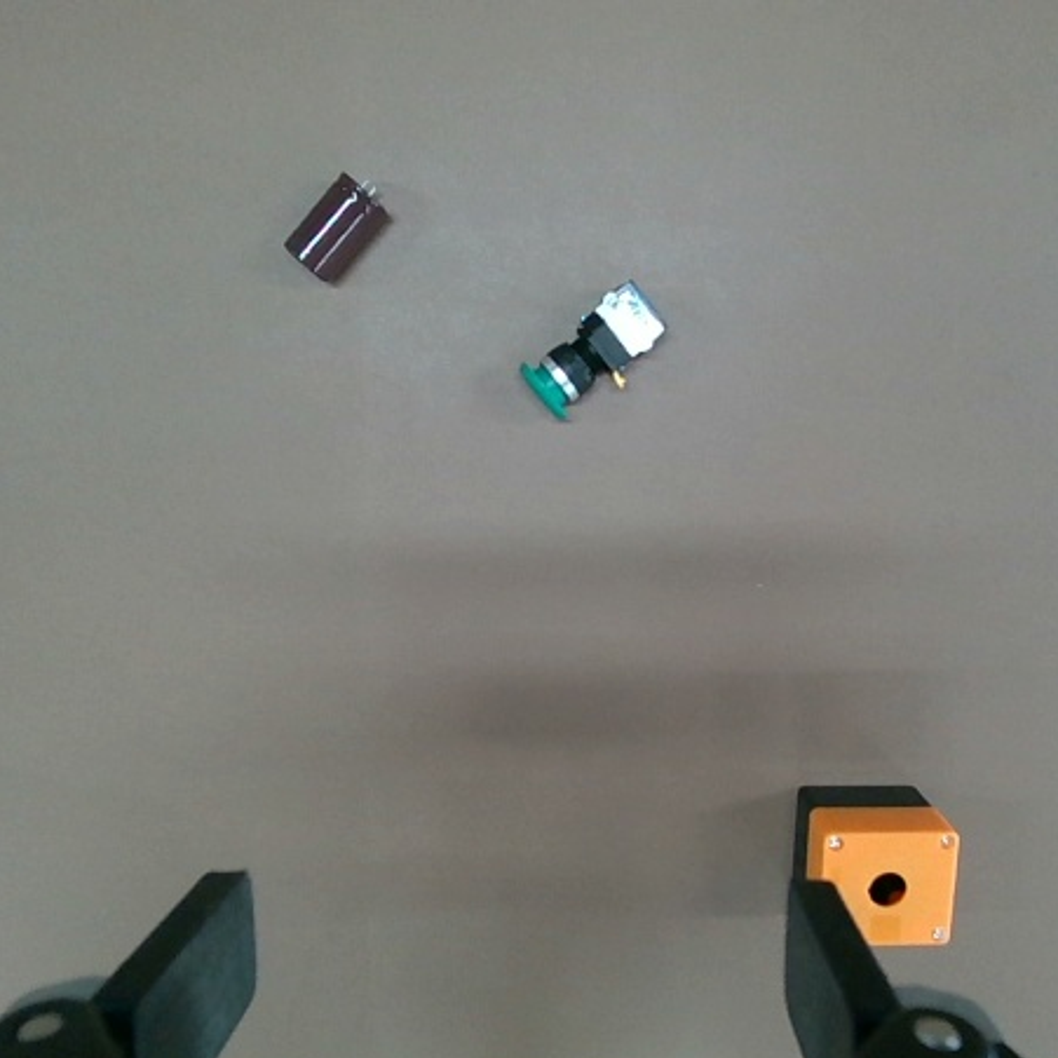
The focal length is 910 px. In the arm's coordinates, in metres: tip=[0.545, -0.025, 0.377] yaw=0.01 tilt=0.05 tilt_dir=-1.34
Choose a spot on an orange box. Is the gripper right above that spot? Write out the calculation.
Orange box: pixel (885, 869)
Going straight down, the gripper lands at: (556, 565)
Gap right in the image: about 0.184 m
Gap up in the image: about -0.170 m
Image right, in the arm's axes = (cos(yaw), sin(yaw)) = (cos(0.01), sin(0.01)) = (1.000, 0.010)
Image up, in the arm's axes = (-sin(yaw), cos(yaw)) = (-0.010, 1.000)
Move = gap right * image right + gap up * image up = 0.184 * (1.000, 0.010) + (-0.170) * (-0.010, 1.000) = (0.186, -0.168) m
New position = tip + move = (0.545, -0.025) + (0.186, -0.168) = (0.731, -0.193) m
Distance to move = sqrt(0.186^2 + (-0.168)^2) = 0.251 m
Lined up (within 0.02 m)? 0.251 >= 0.02, so no
